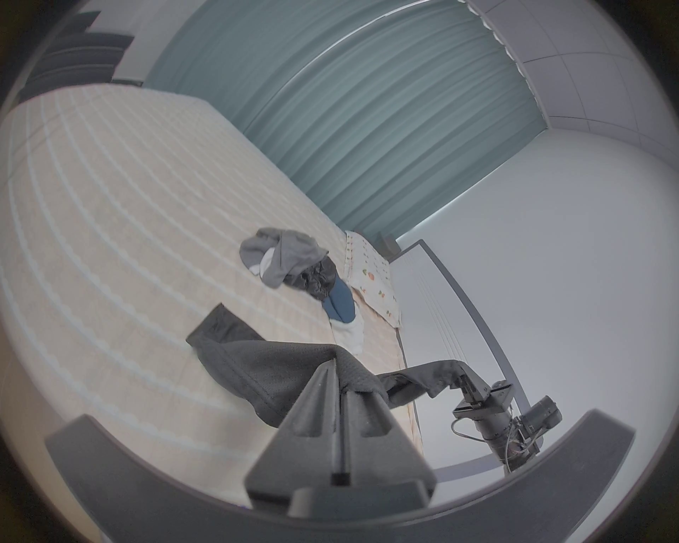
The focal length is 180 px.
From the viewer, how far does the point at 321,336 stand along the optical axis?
1.770ft

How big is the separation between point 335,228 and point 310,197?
49.1 centimetres

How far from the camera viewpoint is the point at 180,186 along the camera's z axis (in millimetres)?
395

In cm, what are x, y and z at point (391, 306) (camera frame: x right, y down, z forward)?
(29.9, 20.0, 99.7)

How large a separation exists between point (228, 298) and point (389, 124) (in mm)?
1629

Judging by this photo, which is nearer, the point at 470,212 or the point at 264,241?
the point at 264,241

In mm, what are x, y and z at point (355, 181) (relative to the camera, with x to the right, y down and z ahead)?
(151, -773, 1482)

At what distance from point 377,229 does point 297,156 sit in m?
0.99

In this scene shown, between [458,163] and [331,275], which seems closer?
[331,275]

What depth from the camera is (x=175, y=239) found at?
32.3 cm

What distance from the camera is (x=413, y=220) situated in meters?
1.66

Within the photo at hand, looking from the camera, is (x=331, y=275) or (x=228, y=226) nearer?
(x=228, y=226)

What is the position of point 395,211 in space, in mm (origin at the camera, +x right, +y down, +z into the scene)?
(531, -557, 1628)

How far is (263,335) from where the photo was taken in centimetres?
38.9

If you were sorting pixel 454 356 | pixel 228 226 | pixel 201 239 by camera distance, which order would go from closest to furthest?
pixel 201 239, pixel 228 226, pixel 454 356

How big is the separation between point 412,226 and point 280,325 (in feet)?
5.35

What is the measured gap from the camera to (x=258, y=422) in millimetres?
257

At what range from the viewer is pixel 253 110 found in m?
1.14

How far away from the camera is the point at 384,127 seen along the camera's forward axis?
3.992 feet

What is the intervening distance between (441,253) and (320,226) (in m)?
0.86

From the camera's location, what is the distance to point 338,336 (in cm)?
57.8

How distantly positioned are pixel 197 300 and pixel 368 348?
62.1cm

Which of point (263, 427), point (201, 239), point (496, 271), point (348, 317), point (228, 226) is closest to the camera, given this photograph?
point (263, 427)
